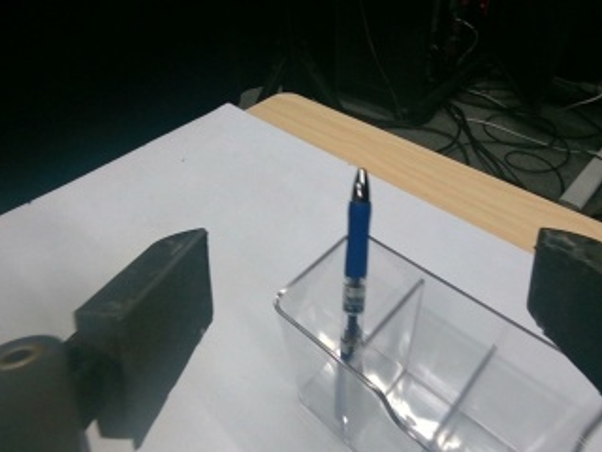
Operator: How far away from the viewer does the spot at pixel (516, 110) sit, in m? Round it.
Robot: Maybe 1.55m.
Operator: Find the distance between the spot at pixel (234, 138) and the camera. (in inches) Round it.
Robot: That's 18in.
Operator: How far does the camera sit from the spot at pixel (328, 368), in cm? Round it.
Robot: Its depth is about 17cm.
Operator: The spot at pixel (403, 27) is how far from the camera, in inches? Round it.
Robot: Around 51in.
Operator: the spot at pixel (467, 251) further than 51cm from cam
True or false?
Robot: False
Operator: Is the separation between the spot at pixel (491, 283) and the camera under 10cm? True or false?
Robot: False
